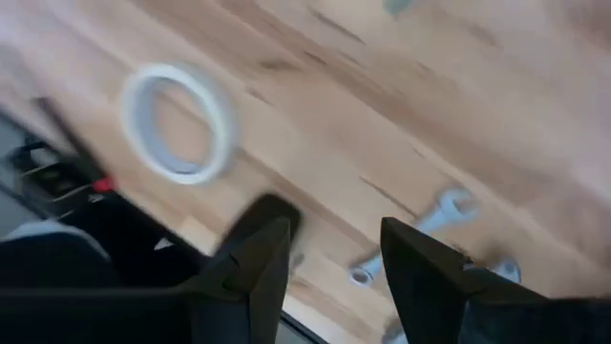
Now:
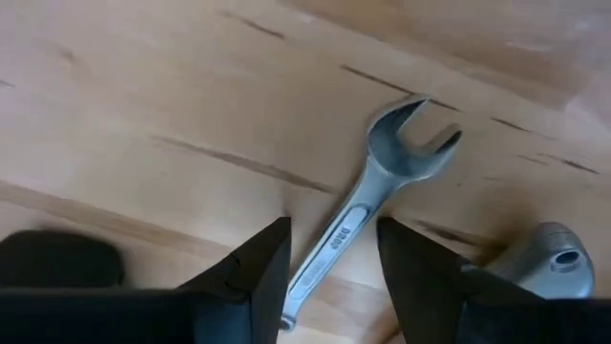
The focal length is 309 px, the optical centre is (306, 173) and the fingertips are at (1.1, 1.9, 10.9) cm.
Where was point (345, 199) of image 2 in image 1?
[419, 220]
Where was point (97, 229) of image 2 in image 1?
[295, 200]
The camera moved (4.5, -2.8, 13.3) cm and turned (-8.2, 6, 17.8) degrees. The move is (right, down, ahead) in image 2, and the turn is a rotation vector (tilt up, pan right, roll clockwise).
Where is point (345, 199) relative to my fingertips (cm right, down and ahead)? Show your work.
Same point in image 1: (419, 220)
Lens distortion: small
Corrected for the turn = (419, 220) rotated by (8.2, -6, -17.8) degrees = (385, 145)
Parallax in y = 145 - 199 = -54 px
Pixels from centre = 145 - 173 = -28 px
Depth = (focal length · move down - pixels from centre · move ahead) / parallax = (309 · (-2.8) - (-28) · 13.3) / (-54) = (-865.2 - (-372.4)) / (-54) = -492.8 / (-54) = 9.1 cm
Right of the camera = (x - centre x) · depth / focal length = (345 - 306) · 9.1 / 309 = 1.1 cm
Down from the camera = (y - centre y) · depth / focal length = (199 - 173) · 9.1 / 309 = 0.8 cm
Offset = (right, down, depth) - fingertips = (1.1, 0.8, 9.1) - (1.1, 1.9, 10.9) = (0.0, -1.1, -1.8) cm
If I closed now, would that point be between the fingertips? maybe
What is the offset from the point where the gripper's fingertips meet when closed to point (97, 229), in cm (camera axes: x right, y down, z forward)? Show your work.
Same point in image 1: (295, 200)
Lens distortion: small
Corrected for the turn = (295, 200) rotated by (8.2, -6, -17.8) degrees = (265, 164)
Parallax in x = 265 - 97 = 168 px
Pixels from centre = 265 - 306 = -41 px
Depth = (focal length · move right - pixels from centre · move ahead) / parallax = (309 · 4.5 - (-41) · 13.3) / 168 = (1390.5 - (-545.3)) / 168 = 1935.8 / 168 = 11.5 cm
Right of the camera = (x - centre x) · depth / focal length = (97 - 306) · 11.5 / 309 = -7.8 cm
Down from the camera = (y - centre y) · depth / focal length = (229 - 173) · 11.5 / 309 = 2.1 cm
Offset = (right, down, depth) - fingertips = (-7.8, 2.1, 11.5) - (1.1, 1.9, 10.9) = (-8.9, 0.2, 0.6) cm
If I closed now, would that point be between the fingertips? no
